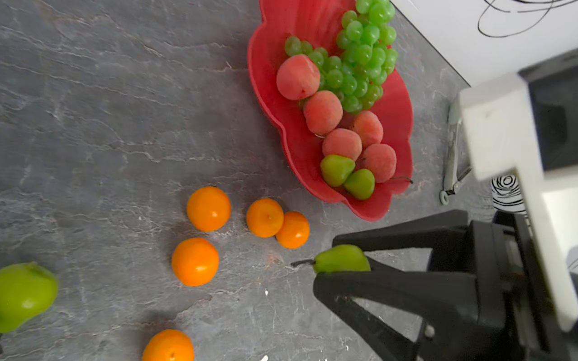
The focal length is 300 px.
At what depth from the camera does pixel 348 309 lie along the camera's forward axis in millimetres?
162

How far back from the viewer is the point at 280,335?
271 millimetres

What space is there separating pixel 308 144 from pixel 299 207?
0.219ft

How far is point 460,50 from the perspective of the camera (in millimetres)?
697

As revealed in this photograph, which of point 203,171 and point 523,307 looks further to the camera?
point 203,171

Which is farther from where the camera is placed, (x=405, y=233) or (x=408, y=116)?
(x=408, y=116)

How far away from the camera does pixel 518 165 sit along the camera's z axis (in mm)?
110

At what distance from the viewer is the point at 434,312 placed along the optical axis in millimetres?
124

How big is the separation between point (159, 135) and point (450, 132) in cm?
55.3

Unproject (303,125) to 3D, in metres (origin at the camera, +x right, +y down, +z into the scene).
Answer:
(0.015, -0.055, 0.340)

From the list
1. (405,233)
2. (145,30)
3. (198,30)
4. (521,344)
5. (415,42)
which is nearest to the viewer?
(521,344)

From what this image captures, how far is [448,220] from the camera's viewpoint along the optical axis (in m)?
0.17

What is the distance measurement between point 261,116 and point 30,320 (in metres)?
0.23

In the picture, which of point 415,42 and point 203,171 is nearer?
point 203,171

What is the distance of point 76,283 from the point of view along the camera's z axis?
18.5 centimetres

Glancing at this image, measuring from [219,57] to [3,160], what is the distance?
0.18 m

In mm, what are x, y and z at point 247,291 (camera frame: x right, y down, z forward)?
(-37, 92, 260)

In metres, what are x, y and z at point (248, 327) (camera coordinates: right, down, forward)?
(-0.035, 0.120, 0.253)

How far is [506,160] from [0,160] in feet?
0.84

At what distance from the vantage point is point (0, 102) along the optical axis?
0.18 metres

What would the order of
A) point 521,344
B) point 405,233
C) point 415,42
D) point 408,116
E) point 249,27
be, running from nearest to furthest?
point 521,344, point 405,233, point 249,27, point 408,116, point 415,42

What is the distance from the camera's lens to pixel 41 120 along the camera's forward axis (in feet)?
0.64

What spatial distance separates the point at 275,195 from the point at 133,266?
5.58 inches
